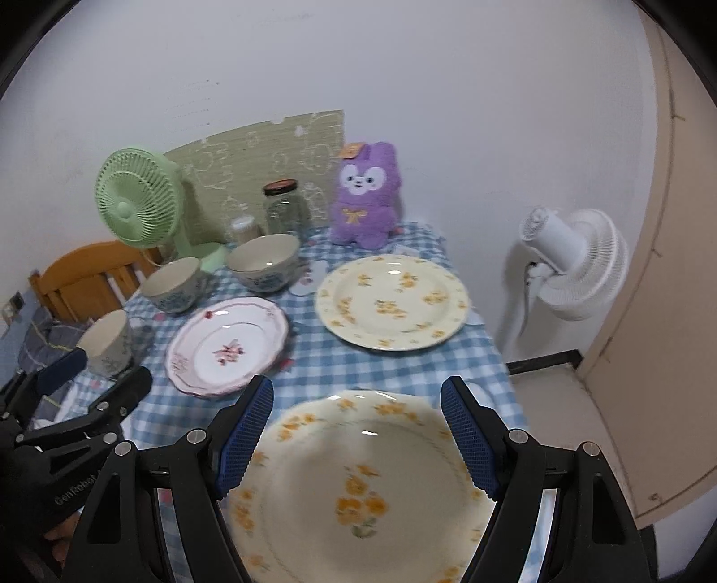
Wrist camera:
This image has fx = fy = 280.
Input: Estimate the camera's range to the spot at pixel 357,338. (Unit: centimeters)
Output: 30.7
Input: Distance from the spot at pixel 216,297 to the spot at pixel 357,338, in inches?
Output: 11.8
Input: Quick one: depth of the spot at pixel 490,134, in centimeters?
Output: 49.1
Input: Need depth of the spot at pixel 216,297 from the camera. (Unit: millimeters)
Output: 457
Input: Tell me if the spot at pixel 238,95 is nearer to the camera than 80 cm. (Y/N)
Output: Y
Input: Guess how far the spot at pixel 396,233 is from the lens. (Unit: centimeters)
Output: 58.6
